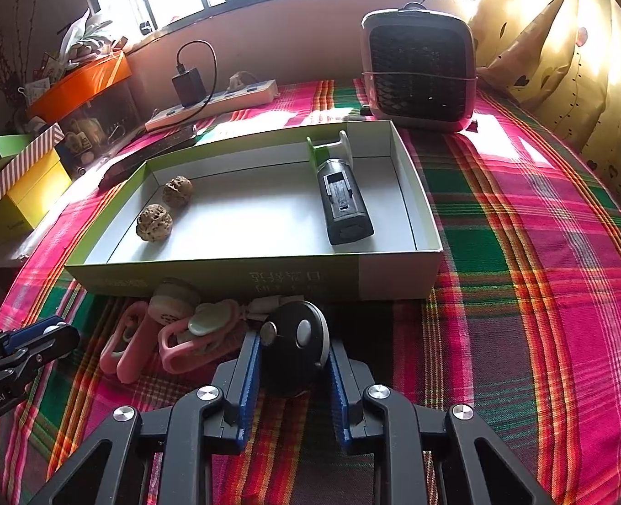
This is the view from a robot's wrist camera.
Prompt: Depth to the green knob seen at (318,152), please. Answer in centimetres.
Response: 19.8 centimetres

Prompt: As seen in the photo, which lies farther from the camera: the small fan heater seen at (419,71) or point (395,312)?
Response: the small fan heater seen at (419,71)

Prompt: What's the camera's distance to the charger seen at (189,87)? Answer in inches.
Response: 15.9 inches

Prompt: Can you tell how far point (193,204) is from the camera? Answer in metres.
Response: 0.224 metres

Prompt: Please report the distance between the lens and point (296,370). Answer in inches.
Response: 3.9 inches

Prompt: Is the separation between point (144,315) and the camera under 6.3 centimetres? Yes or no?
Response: no

